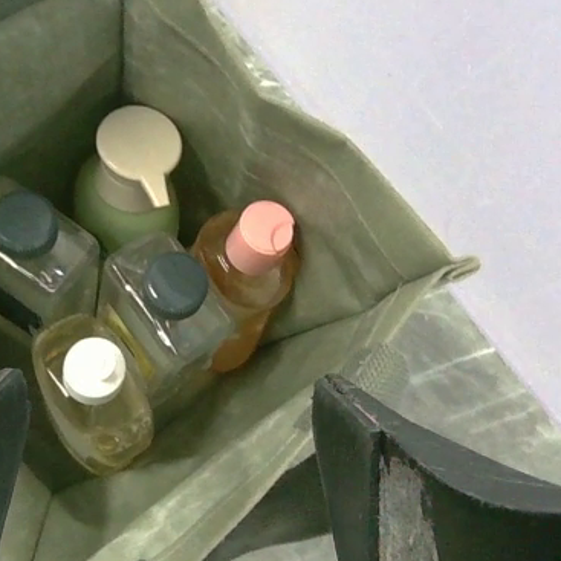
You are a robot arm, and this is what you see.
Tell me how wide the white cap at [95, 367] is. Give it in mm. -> About 30 mm.
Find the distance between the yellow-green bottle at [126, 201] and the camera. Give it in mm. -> About 359 mm.
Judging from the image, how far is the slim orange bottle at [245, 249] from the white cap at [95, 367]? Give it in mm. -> About 98 mm.
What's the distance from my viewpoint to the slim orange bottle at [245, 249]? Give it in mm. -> About 314 mm.
